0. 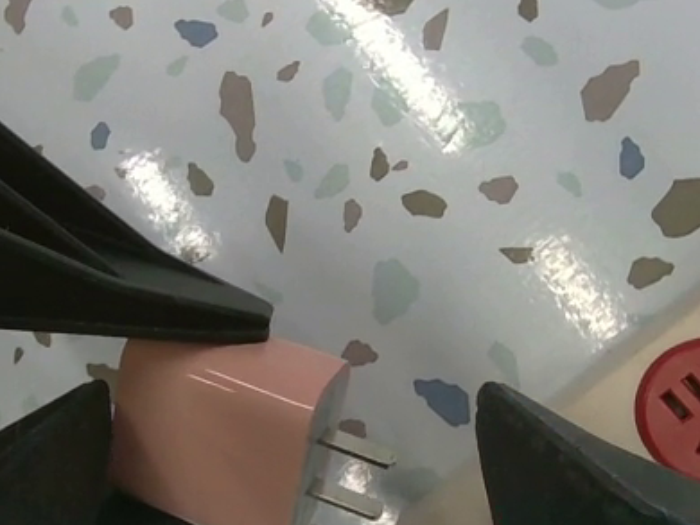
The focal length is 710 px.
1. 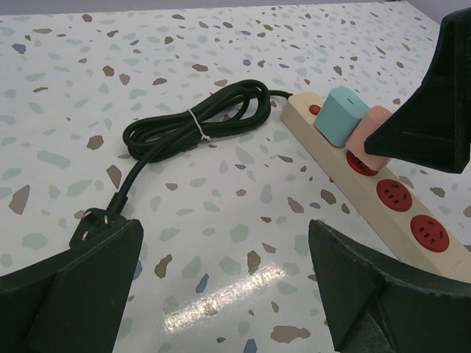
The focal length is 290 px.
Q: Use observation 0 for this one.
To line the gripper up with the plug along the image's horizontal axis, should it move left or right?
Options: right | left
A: left
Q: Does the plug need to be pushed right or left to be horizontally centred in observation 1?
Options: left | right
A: right
